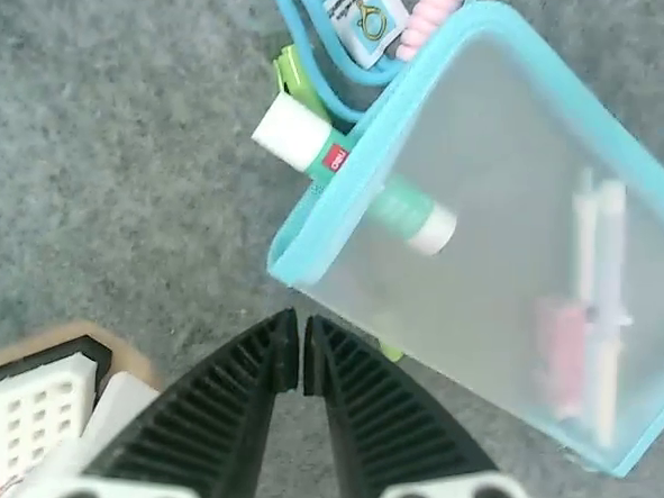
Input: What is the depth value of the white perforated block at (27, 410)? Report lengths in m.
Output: Maybe 0.199 metres.
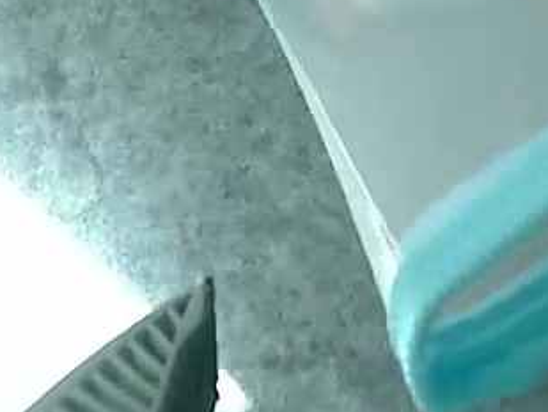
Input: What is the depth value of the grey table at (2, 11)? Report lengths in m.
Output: Maybe 0.324 metres.
